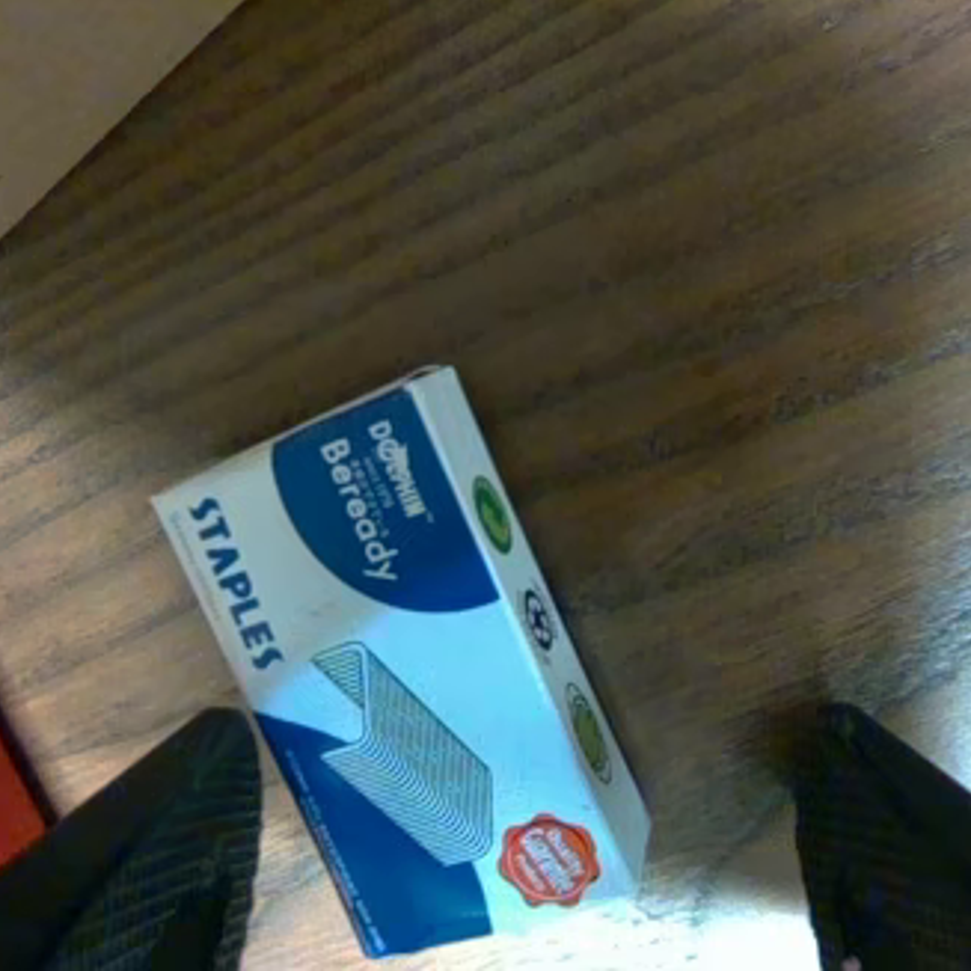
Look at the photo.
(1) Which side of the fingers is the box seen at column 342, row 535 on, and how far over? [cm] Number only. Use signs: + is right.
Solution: -1.6
